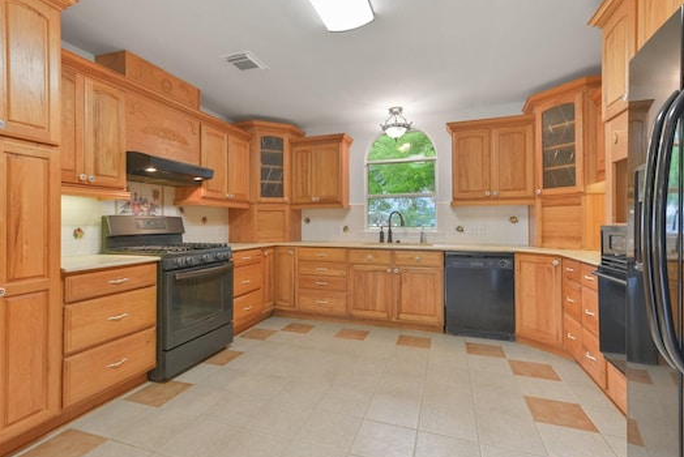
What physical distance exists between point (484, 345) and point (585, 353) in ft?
2.59

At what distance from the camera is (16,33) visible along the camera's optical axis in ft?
4.86

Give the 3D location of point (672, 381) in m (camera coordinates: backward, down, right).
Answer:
(-0.91, 0.41, 0.89)

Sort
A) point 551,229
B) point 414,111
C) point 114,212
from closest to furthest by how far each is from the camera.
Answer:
point 114,212 → point 551,229 → point 414,111

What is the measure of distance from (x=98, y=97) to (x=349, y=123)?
279cm

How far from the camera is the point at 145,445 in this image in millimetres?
1597

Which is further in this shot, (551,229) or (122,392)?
(551,229)

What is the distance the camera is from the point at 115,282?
6.39 ft

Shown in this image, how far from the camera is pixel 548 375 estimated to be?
7.92ft

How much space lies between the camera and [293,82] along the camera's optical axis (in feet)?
10.1

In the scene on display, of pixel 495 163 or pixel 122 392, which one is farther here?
pixel 495 163

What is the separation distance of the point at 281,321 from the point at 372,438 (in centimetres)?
220

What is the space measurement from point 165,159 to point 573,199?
3.60m

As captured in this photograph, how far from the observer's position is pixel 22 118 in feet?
4.95

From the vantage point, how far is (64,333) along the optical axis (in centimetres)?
170

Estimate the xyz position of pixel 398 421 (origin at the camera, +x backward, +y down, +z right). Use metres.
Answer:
(-1.84, 1.07, 0.31)

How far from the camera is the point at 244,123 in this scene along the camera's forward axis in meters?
3.92

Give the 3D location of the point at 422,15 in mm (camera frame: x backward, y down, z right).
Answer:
(-2081, -1385, 518)

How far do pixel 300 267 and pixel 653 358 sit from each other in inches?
122

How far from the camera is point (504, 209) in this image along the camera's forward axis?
3.74 meters

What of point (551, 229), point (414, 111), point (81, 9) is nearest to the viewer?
point (81, 9)

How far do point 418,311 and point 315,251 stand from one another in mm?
1292

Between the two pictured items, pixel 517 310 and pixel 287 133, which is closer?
pixel 517 310
